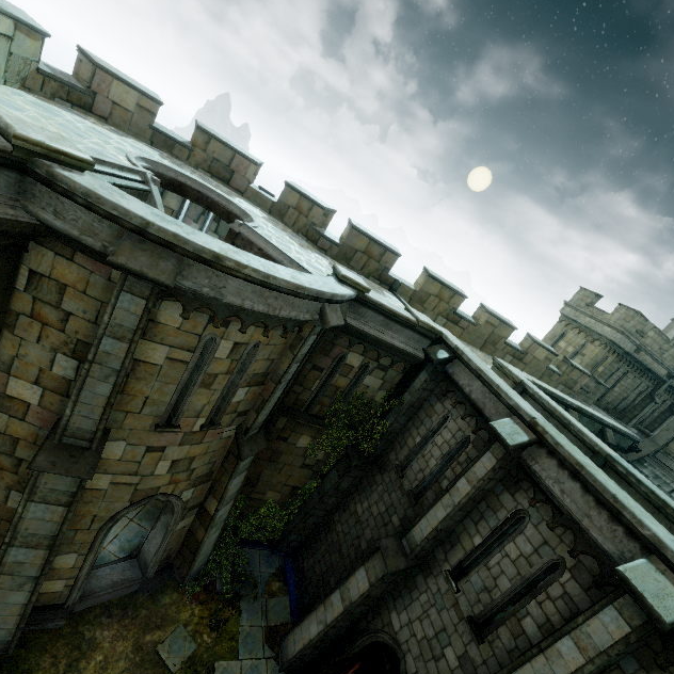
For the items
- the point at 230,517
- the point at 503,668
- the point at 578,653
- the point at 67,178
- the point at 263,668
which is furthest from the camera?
the point at 230,517

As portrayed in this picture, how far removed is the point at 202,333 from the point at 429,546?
300 inches

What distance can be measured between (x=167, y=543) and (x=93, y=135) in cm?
1090

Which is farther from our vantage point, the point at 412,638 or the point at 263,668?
the point at 263,668

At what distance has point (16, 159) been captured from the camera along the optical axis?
4.51 meters

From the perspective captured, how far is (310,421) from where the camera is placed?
452 inches

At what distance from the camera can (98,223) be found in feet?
16.5

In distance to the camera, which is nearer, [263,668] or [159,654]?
[159,654]

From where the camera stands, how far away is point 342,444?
1218cm

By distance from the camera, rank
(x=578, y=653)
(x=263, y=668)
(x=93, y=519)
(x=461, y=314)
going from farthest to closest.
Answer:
1. (x=461, y=314)
2. (x=263, y=668)
3. (x=93, y=519)
4. (x=578, y=653)

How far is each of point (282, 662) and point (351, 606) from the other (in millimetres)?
3379

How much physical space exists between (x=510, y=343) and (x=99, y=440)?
16.9m

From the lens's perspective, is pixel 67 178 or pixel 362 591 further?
pixel 362 591

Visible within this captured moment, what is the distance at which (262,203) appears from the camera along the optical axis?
44.5ft

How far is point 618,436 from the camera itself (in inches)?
653

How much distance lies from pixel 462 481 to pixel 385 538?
110 inches

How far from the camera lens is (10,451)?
6763 mm

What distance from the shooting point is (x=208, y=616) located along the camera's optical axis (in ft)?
33.9

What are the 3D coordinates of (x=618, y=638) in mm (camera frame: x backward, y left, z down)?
(-5207, -4284, 4589)

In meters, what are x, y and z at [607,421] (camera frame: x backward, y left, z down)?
(-15.45, -12.23, 3.82)

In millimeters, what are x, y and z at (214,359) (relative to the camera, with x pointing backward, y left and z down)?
(-7071, 2530, 469)

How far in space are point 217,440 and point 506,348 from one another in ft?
47.3

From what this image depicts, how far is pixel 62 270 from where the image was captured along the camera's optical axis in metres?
5.54
